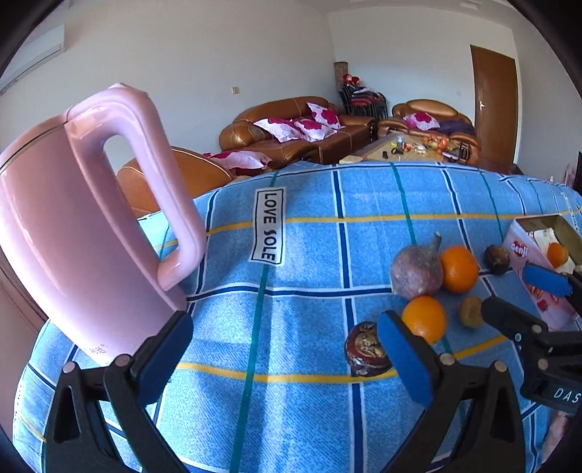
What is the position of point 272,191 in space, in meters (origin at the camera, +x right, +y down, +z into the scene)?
(-0.014, -0.067, 0.255)

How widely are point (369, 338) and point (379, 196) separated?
16.6cm

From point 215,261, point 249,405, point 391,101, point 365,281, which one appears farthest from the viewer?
point 391,101

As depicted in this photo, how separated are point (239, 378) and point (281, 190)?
7.93 inches

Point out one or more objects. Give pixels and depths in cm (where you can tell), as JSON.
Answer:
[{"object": "dark fruit", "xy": [365, 349], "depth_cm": 12.8}, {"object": "tall pink kettle", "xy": [73, 226]}]

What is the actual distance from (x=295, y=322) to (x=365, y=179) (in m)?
0.184

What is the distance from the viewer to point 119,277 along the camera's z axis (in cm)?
13.4

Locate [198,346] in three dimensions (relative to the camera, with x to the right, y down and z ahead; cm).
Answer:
(-7.2, 8.2, 16.4)

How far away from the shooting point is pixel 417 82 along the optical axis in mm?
2441

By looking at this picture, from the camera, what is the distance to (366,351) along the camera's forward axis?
0.419 feet

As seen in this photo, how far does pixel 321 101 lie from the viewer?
8.993 ft

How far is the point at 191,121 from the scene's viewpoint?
5.958 feet

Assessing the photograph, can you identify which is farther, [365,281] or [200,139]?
[200,139]

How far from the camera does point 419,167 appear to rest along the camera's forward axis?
24.1cm

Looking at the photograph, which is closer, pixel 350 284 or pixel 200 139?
pixel 350 284

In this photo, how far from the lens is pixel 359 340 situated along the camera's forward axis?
0.448 ft

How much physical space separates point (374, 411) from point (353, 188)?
8.85 inches

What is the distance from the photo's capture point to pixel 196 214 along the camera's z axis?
15.6 cm
